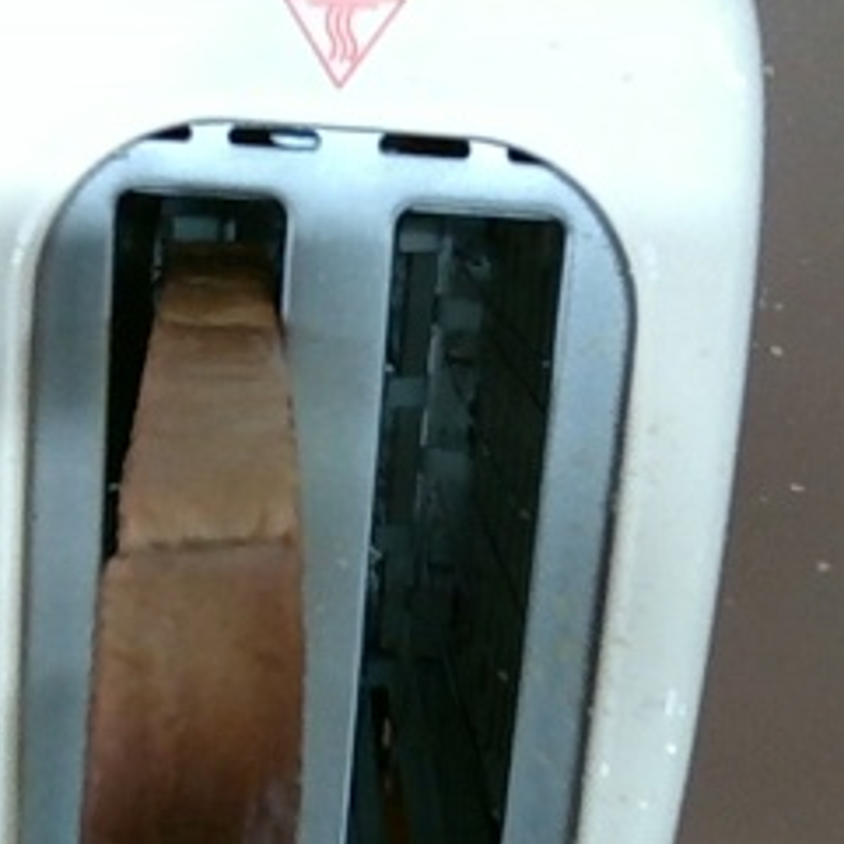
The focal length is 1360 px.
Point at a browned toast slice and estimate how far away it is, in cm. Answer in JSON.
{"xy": [197, 663], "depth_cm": 12.1}
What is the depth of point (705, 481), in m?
0.207
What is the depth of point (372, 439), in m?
0.208
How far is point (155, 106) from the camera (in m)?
0.193
